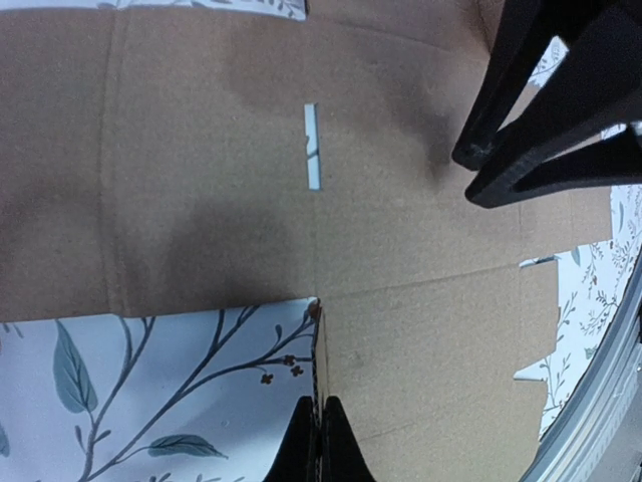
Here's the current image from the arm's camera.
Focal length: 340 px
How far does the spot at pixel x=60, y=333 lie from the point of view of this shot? 81 mm
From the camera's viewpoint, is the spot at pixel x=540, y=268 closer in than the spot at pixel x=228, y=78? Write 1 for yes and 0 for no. 0
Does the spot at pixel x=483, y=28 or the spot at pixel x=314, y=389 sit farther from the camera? The spot at pixel x=483, y=28
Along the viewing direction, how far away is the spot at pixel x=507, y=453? 154 mm
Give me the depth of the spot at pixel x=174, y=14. 94 mm
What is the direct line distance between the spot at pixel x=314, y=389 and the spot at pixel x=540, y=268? 135 mm
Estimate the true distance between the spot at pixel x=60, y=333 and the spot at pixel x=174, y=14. 110 mm
